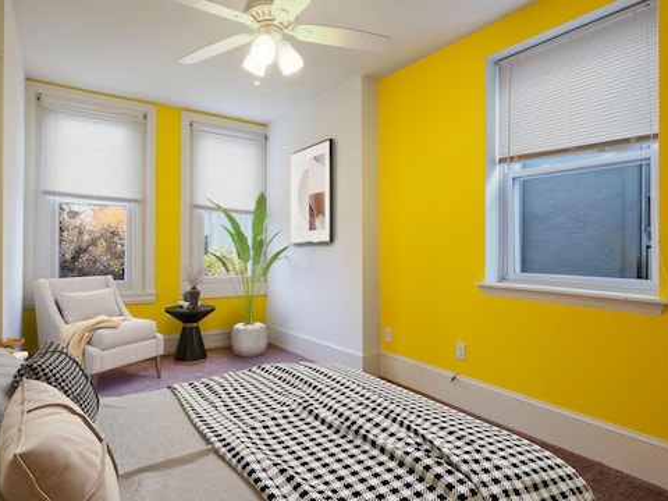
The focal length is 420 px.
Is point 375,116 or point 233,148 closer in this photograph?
point 375,116

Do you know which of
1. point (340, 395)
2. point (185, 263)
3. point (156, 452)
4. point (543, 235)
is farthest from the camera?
point (185, 263)

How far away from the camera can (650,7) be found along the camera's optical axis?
222 cm

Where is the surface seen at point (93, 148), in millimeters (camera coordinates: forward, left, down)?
(3956, 2316, -985)

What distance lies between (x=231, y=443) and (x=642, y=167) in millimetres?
2408

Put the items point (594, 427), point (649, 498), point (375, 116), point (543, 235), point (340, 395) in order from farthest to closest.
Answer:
1. point (375, 116)
2. point (543, 235)
3. point (594, 427)
4. point (649, 498)
5. point (340, 395)

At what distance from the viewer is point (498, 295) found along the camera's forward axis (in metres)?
2.79

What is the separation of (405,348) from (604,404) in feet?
4.76

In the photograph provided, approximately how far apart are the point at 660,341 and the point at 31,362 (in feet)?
8.68

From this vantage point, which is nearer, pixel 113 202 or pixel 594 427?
pixel 594 427

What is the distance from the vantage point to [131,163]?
4.16 metres

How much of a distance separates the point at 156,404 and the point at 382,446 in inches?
36.1

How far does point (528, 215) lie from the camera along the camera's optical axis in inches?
113

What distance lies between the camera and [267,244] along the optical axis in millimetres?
4601

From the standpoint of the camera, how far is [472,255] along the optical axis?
2.95 m

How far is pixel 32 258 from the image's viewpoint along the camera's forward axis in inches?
144

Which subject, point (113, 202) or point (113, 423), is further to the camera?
point (113, 202)

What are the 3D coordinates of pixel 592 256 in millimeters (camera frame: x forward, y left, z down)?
(2512, -1493, 36)

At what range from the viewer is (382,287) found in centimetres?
369

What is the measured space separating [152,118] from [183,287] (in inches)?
69.6

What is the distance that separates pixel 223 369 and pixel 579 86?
3424 millimetres

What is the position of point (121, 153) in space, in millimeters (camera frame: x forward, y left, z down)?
(4109, 2121, -965)

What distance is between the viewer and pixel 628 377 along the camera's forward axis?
7.25 ft
